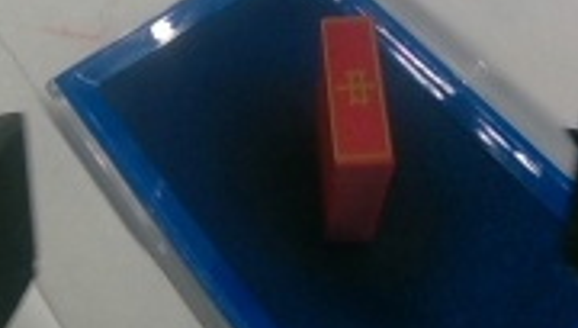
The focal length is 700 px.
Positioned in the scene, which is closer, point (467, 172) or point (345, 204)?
point (345, 204)

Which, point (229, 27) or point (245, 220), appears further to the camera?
point (229, 27)

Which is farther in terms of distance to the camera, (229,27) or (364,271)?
(229,27)

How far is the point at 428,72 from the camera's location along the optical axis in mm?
179

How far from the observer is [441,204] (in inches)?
6.54

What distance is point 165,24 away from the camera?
0.19m

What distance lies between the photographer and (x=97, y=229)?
0.590 feet

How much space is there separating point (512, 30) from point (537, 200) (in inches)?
2.43

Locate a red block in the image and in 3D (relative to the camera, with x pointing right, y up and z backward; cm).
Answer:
(351, 120), at (1.1, 0.8, -12.8)

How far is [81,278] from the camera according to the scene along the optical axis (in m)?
0.17

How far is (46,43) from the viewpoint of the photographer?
0.20 metres

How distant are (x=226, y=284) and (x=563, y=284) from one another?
0.07 meters

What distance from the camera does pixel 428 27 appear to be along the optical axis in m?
0.21

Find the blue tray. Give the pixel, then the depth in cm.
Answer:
(200, 194), 16.7 cm

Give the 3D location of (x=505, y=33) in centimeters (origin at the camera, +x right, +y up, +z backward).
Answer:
(6.2, 3.8, -20.4)

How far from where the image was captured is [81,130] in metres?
0.18

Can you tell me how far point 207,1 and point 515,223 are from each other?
9.8 centimetres

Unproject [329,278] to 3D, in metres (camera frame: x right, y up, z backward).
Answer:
(0.009, -0.025, -0.159)
